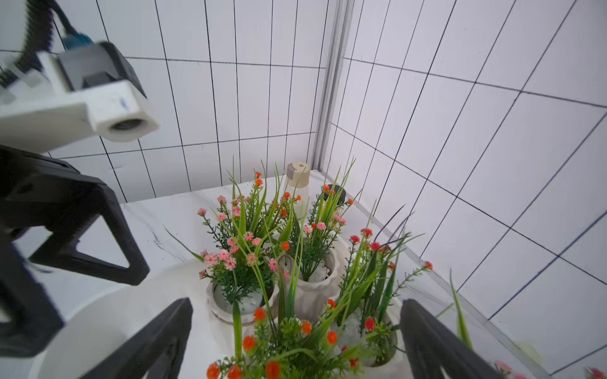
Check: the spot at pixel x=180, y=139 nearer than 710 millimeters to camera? Yep
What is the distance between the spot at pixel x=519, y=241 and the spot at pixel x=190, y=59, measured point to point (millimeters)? Roughly 632 millimeters in a straight line.
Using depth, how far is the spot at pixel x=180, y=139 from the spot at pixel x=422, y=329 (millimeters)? About 543 millimeters apart.
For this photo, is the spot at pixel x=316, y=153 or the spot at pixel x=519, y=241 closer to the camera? Should be the spot at pixel x=519, y=241.
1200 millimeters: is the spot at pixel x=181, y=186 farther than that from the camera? Nope
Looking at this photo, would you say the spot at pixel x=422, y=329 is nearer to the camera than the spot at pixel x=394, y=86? Yep
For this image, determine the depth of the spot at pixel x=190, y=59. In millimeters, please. I'd estimate 430 millimeters.
